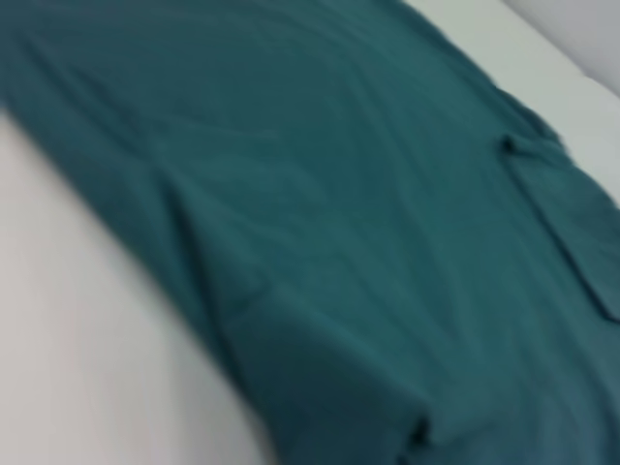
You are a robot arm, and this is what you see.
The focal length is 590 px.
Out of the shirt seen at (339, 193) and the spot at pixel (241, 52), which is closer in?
The shirt seen at (339, 193)

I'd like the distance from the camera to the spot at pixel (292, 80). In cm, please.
42.4 centimetres

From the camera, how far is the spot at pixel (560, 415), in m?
0.300 metres

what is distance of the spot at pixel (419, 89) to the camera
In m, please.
0.522 metres

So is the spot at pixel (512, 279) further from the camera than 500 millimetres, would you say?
No

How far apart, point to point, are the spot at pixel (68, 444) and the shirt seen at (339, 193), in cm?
20.8 centimetres

